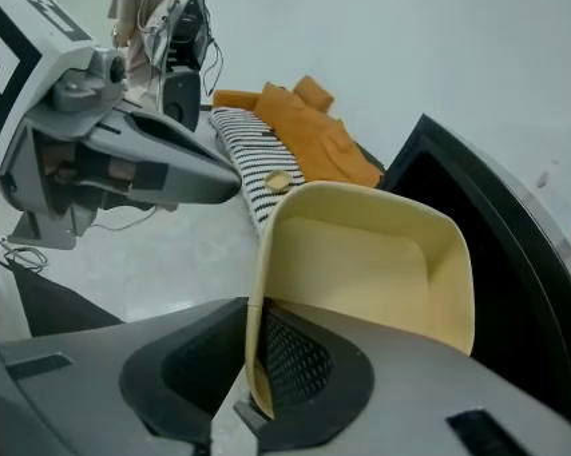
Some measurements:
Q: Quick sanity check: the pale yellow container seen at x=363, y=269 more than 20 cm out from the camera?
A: Nope
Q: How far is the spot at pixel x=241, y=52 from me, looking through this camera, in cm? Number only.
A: 178
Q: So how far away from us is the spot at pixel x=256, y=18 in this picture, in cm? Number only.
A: 153
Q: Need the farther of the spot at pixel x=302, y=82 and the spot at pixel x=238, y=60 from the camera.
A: spot at pixel x=238, y=60
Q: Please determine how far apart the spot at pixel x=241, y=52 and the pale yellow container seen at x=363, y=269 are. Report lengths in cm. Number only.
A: 266
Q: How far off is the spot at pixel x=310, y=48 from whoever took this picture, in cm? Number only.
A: 128
